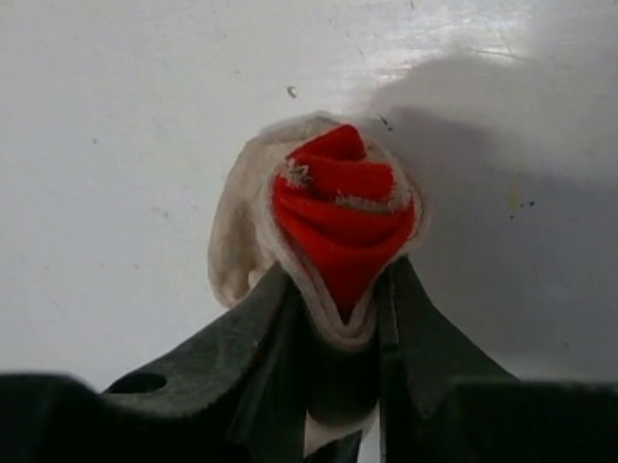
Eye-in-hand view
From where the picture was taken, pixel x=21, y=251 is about 0.29 m away.
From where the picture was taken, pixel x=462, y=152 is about 0.14 m away.
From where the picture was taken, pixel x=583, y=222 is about 0.13 m away.
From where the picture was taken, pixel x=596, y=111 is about 0.12 m away.
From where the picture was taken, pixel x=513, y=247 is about 0.14 m away.
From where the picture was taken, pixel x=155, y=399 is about 0.07 m away.
